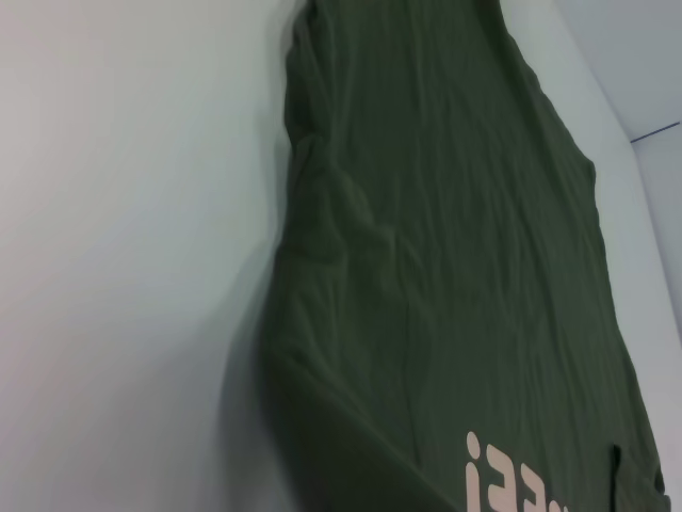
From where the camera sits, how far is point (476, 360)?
0.36 meters

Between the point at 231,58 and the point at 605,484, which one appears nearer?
the point at 231,58

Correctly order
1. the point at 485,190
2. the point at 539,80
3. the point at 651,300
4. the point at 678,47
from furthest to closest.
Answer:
the point at 678,47
the point at 651,300
the point at 539,80
the point at 485,190

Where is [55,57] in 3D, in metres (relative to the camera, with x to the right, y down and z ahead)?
(-0.082, -0.060, 0.194)

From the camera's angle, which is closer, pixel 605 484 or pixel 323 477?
pixel 323 477

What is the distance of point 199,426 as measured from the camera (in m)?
0.20

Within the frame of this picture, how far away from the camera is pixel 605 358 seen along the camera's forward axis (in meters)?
0.59

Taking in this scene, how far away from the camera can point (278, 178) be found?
0.878 feet

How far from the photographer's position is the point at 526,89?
0.63m

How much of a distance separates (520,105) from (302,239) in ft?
1.39

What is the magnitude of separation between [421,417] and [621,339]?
0.44 m

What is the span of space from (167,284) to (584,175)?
0.65 meters

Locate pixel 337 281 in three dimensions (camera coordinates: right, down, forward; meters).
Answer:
(0.001, 0.008, 0.264)

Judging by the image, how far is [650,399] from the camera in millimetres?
683

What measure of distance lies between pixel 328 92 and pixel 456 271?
5.23 inches

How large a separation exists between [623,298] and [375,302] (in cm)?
54.8

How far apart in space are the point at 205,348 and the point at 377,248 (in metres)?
0.12

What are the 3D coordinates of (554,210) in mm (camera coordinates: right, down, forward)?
(205, -46, 607)

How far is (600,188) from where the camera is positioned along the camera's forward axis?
83.1 centimetres

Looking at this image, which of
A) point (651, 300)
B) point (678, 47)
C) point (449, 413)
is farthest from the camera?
point (678, 47)

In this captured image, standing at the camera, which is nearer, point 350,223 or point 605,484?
point 350,223

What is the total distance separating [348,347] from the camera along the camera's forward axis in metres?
0.26

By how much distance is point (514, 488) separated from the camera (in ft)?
1.17
